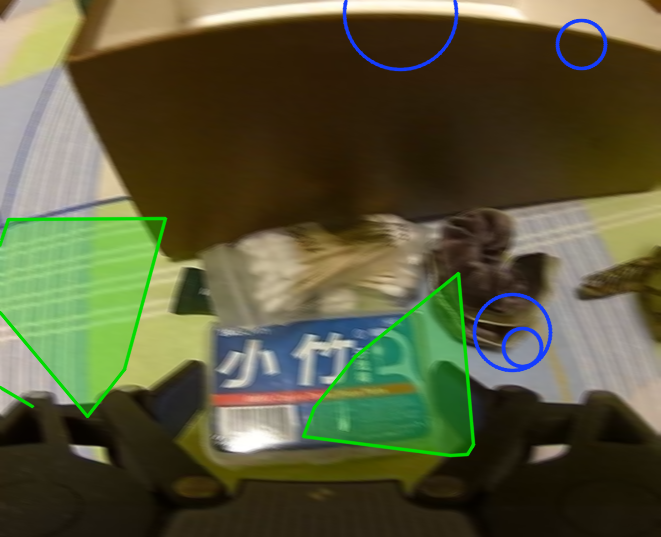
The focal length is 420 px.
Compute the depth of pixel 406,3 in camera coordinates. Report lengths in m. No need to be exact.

About 0.32 m.

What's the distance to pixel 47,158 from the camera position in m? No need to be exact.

About 0.23 m.

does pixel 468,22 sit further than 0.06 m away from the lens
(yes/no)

Yes.

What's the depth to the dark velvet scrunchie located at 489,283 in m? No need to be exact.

About 0.16 m.

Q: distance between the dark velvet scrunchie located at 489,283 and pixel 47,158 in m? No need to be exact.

About 0.27 m.

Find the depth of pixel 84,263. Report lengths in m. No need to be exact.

About 0.19 m.

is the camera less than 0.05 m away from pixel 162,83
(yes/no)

No.

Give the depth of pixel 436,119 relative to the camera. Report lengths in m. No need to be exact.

About 0.15 m.

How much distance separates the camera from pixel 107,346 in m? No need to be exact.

About 0.17 m.

